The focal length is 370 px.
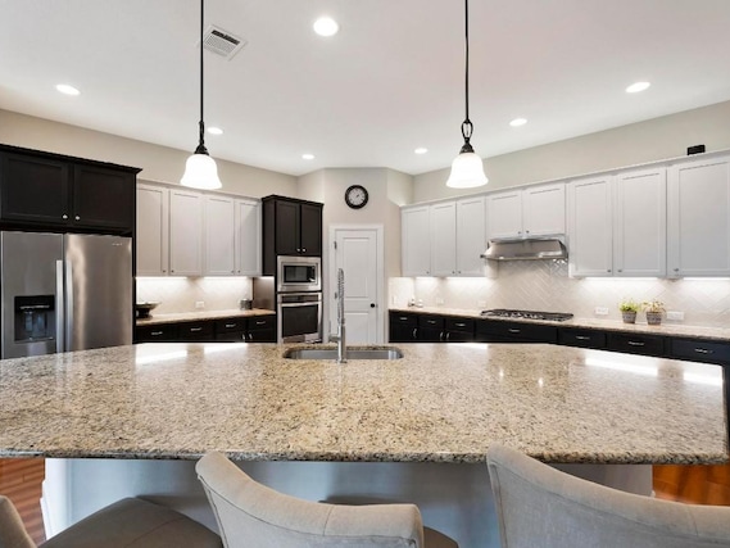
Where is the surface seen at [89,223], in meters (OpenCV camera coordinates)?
(-2.55, -0.46, 3.27)

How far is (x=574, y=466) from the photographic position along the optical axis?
1.25 metres

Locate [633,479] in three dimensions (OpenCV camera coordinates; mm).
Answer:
(1037, 798, 1481)

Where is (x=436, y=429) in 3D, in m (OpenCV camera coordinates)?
(0.20, 0.43, 1.04)

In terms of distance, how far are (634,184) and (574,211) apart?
553mm

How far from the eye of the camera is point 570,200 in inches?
160

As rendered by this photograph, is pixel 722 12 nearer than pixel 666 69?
Yes

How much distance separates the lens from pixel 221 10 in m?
2.14

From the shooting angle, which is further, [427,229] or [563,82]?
[427,229]

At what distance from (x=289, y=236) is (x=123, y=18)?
3027 millimetres

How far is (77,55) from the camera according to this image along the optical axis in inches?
98.7

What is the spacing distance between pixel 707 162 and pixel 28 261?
18.9 ft

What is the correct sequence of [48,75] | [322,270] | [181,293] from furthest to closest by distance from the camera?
1. [322,270]
2. [181,293]
3. [48,75]

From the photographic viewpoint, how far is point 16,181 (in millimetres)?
2890

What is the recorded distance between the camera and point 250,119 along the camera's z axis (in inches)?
145

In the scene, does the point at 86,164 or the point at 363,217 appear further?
the point at 363,217

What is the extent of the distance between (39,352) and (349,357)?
2694 millimetres

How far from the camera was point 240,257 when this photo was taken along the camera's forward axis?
4.86m

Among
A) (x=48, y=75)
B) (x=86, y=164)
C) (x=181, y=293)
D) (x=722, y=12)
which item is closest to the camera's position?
(x=722, y=12)

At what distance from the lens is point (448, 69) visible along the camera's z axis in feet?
9.32

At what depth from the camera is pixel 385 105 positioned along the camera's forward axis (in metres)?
3.44

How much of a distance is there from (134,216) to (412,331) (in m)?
3.59

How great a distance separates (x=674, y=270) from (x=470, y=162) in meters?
2.69
